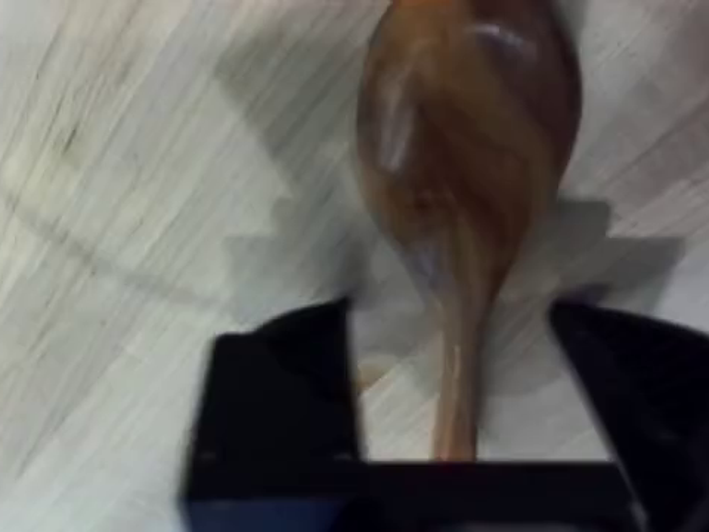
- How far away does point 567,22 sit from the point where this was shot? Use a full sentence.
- The depth of point 567,22 is 15.9 cm.
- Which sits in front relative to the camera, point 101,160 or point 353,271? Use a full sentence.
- Between point 101,160 and point 353,271, the one that comes first in depth is point 101,160.
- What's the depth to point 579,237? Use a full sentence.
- Relative to the camera, point 579,237 sits at a depth of 19.5 cm.
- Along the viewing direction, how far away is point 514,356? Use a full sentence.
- Measured from the camera, point 514,356 is 22.2 cm away.
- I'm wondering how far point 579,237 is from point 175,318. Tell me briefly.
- Straight-line distance, point 175,318 to point 579,237: 15.2 cm.
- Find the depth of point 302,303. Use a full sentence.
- From the viewpoint of this photo, point 302,303 is 20.3 cm away.
